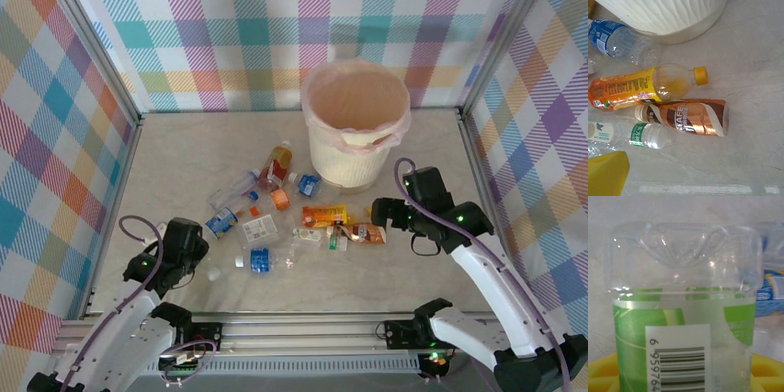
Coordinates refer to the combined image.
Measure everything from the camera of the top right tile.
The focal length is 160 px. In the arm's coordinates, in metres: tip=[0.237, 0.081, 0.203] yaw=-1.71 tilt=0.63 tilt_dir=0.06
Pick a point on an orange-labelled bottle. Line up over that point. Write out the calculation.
Orange-labelled bottle: pixel (638, 88)
Going straight down, the gripper lands at: (721, 137)
Offset right in the picture ≈ -0.131 m
Offset up in the picture ≈ 0.078 m
Picture right, in the arm's axes = (cos(yaw), sin(yaw)) = (cos(-1.71), sin(-1.71)) = (-0.139, -0.990)
Picture up, in the arm's axes = (-sin(yaw), cos(yaw)) = (0.990, -0.139)
Move = offset right × picture right + offset up × picture up = -0.131 × (-0.139, -0.990) + 0.078 × (0.990, -0.139) = (0.095, 0.119) m
Target = tip + move = (0.237, 0.081) + (0.095, 0.119) = (0.332, 0.200) m
Length of the move = √(0.095² + 0.119²) = 0.152 m
Lined up before moving (within 0.02 m)? 0.152 ≥ 0.02, so no
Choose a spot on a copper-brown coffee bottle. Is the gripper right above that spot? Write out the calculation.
Copper-brown coffee bottle: pixel (687, 118)
Going straight down, the gripper lands at: (721, 137)
Offset right in the picture ≈ -0.050 m
Offset up in the picture ≈ 0.028 m
Picture right, in the arm's axes = (cos(yaw), sin(yaw)) = (cos(-1.71), sin(-1.71)) = (-0.139, -0.990)
Picture up, in the arm's axes = (-sin(yaw), cos(yaw)) = (0.990, -0.139)
Move = offset right × picture right + offset up × picture up = -0.050 × (-0.139, -0.990) + 0.028 × (0.990, -0.139) = (0.035, 0.046) m
Target = tip + move = (0.237, 0.081) + (0.035, 0.046) = (0.272, 0.127) m
Length of the move = √(0.035² + 0.046²) = 0.058 m
Lined up (within 0.02 m)? 0.058 ≥ 0.02, so no
